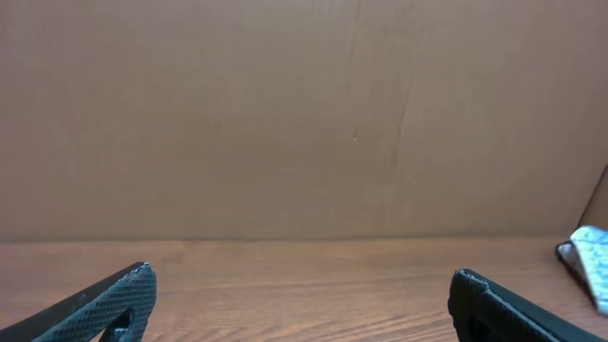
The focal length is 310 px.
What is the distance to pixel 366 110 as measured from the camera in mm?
617

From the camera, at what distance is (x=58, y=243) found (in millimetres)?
563

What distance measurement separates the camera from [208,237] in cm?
63.5

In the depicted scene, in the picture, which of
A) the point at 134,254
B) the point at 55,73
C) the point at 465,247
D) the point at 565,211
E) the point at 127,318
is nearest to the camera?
the point at 127,318

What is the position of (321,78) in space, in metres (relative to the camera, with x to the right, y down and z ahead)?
(0.030, -0.175, 0.575)

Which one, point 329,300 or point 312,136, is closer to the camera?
point 329,300

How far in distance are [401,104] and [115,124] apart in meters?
0.536

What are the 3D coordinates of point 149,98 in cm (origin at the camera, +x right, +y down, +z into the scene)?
(-26.6, -12.7, 52.4)

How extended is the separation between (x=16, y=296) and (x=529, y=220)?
108.5 cm

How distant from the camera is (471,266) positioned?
0.635 meters

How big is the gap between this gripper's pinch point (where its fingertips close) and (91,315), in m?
0.054

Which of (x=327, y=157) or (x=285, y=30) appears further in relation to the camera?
(x=327, y=157)

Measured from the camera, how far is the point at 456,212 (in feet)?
2.490

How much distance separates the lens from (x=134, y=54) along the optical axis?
19.60 inches

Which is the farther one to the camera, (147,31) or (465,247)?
(465,247)

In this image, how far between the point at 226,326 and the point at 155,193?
0.299 metres

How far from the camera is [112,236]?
0.591m

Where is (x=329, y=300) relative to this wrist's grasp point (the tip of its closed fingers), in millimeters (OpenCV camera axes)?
(38, 168, 390)

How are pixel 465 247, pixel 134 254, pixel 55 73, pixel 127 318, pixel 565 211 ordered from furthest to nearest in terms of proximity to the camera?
pixel 565 211
pixel 465 247
pixel 134 254
pixel 55 73
pixel 127 318

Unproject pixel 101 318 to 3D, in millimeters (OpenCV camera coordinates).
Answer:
(-48, 34, 71)

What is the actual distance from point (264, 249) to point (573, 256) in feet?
2.183

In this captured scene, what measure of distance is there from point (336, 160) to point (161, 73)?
360mm

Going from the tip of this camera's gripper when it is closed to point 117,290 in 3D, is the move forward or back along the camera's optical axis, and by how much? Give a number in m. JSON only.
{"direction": "back", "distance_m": 0.019}

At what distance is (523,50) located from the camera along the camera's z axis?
651mm

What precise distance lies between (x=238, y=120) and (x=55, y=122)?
0.980 ft

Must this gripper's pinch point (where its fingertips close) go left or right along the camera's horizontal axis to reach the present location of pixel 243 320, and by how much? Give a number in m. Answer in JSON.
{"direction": "left", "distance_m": 0.084}

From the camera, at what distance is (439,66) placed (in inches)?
24.36
